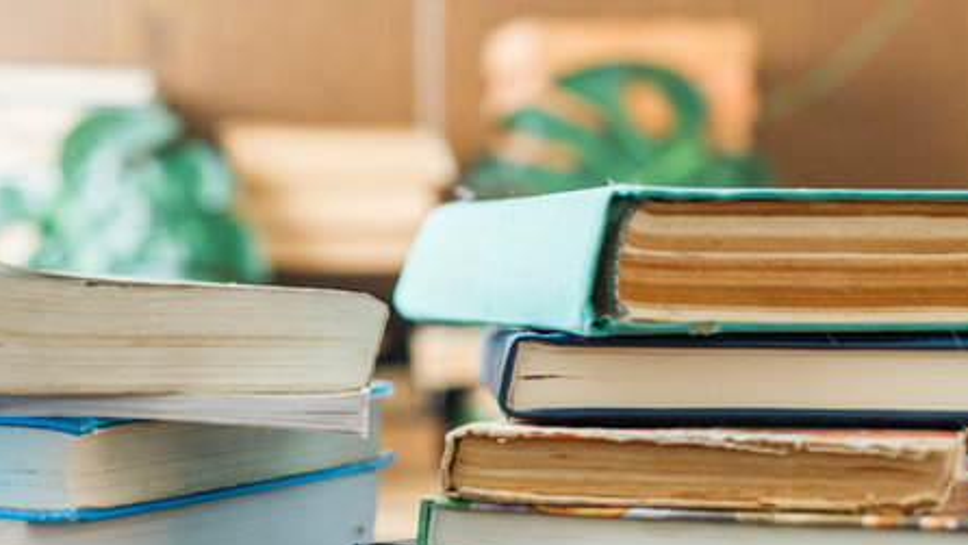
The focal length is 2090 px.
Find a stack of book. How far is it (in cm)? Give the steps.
Location: (337, 192)
Edge pixels: (242, 183), (437, 200)
Size in pixels = sqrt((437 - 242)^2 + (200 - 183)^2) = 196 px
Actual size ≈ 14.4 cm
Distance = focal length * actual size / size in pixels = 2090 * 14.4 / 196 = 153.6 cm
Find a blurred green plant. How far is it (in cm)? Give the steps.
Location: (615, 142)
Edge pixels: (463, 174), (754, 155)
Size in pixels = sqrt((754 - 463)^2 + (174 - 155)^2) = 292 px
Actual size ≈ 21.1 cm
Distance = focal length * actual size / size in pixels = 2090 * 21.1 / 292 = 151.0 cm
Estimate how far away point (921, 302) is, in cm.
78.7
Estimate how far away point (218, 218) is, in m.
1.51
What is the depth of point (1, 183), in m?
1.51
